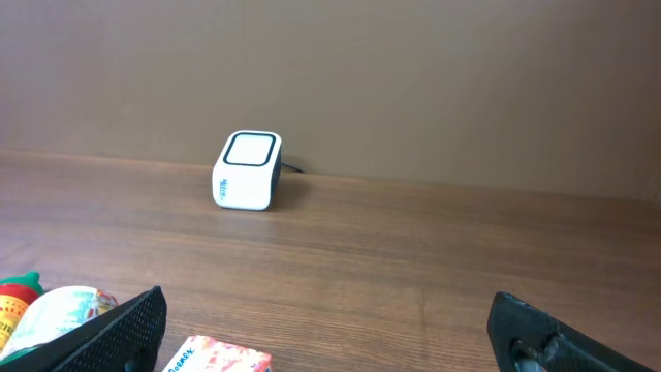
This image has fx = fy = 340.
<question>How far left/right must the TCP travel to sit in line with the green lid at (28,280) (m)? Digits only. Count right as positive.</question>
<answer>-0.279</answer>
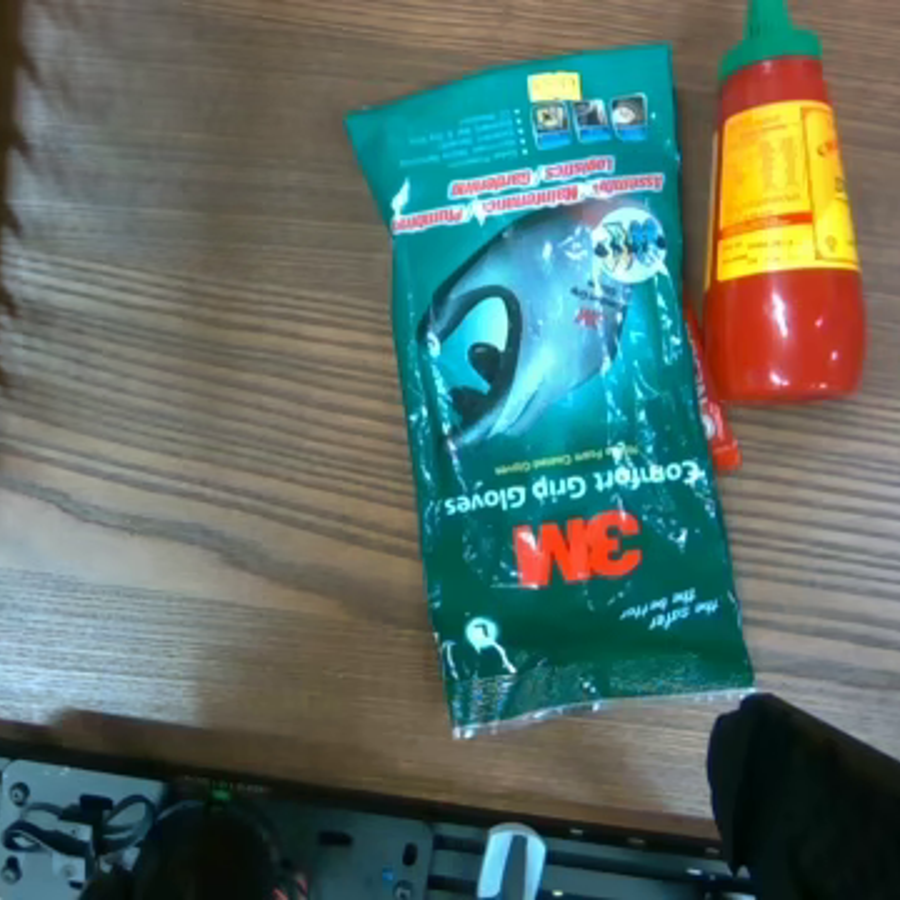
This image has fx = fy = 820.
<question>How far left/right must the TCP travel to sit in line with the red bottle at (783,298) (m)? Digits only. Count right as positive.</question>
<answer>+0.176</answer>
